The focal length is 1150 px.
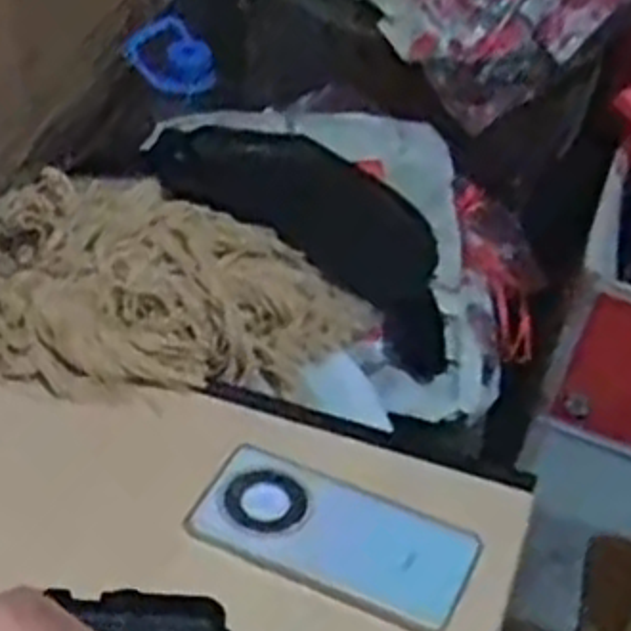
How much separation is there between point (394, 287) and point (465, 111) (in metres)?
0.349

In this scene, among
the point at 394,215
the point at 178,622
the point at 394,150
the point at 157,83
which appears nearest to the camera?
the point at 178,622

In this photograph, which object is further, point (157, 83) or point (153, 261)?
point (157, 83)

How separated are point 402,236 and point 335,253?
0.065 meters

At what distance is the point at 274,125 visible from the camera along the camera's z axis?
128.2cm

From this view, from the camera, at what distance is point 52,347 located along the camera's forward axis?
2.470 ft

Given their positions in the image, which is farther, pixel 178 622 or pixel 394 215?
pixel 394 215

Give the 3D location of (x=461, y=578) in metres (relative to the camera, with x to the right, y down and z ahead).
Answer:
(0.084, 0.152, 0.664)

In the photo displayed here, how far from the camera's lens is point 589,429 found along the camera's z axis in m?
1.301

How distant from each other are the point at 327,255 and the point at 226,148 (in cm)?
14.4

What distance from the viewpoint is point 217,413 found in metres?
0.757

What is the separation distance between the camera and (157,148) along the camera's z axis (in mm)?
1134

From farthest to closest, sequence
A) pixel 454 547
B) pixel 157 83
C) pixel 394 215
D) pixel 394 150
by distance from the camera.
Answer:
pixel 157 83, pixel 394 150, pixel 394 215, pixel 454 547

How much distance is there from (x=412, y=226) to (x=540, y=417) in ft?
1.048

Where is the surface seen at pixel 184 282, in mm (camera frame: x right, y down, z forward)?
(-90, -23, 790)

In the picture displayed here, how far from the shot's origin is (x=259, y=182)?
1.129 metres

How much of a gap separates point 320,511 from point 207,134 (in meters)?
0.536

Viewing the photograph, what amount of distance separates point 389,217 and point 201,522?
490 millimetres

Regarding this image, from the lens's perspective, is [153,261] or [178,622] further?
[153,261]

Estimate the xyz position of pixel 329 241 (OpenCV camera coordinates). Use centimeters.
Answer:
(1.3, -7.0, 111.0)

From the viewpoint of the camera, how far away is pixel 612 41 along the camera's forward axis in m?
1.303

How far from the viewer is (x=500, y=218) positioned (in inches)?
48.65

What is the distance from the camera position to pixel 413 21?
1.322 m
